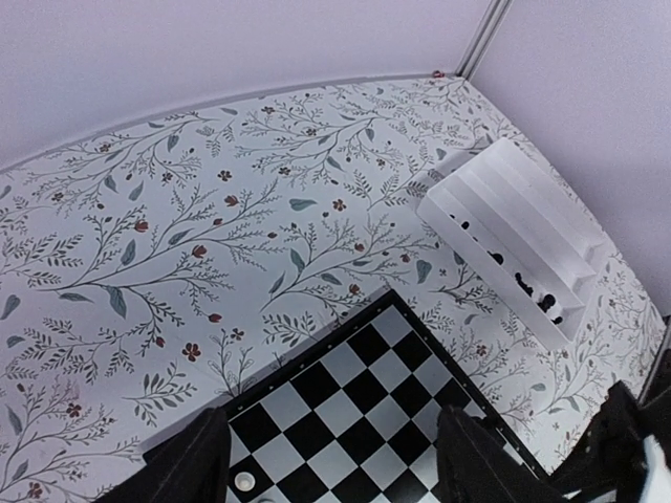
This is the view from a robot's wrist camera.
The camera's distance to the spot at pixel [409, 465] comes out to 26.7cm.
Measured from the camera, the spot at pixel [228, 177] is 40.9cm away.
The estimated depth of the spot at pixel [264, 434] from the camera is 25.9cm.
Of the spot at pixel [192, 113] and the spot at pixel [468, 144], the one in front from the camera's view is the spot at pixel [192, 113].
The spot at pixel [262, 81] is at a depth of 52.3cm.
